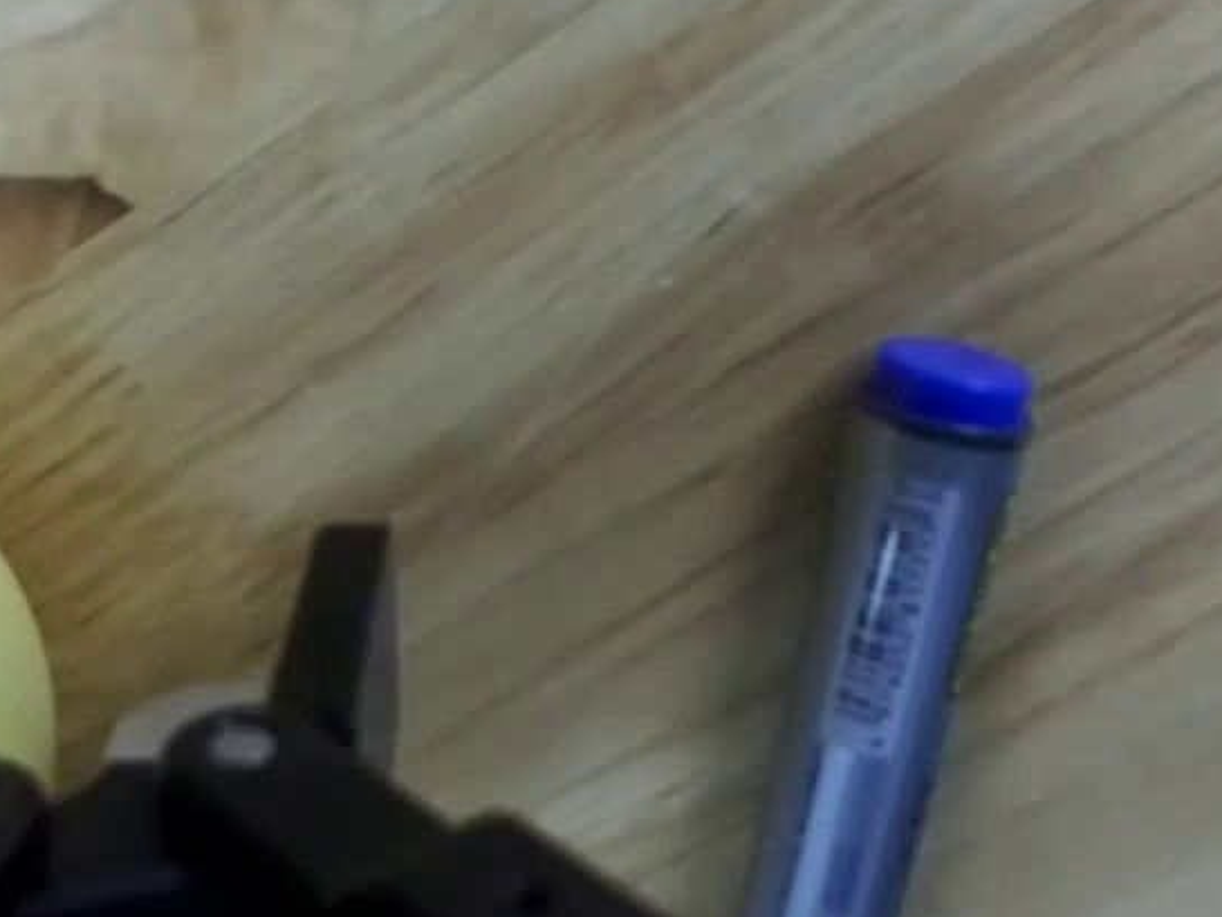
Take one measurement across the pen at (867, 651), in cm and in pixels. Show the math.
Actual size ≈ 1.5 cm
Opposite edges: (815, 640), (957, 672)
Apparent size = √((957 − 815)² + (672 − 640)²) = 146 px
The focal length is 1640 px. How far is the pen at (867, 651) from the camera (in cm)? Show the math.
Depth = focal length × actual size ÷ apparent size = 1640 × 1.5 ÷ 146 = 16.8 cm
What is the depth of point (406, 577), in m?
0.192
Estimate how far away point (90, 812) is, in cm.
11.6
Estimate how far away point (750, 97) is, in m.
0.177
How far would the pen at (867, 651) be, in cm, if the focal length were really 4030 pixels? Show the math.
Depth = focal length × actual size ÷ apparent size = 4030 × 1.5 ÷ 146 = 41.4 cm
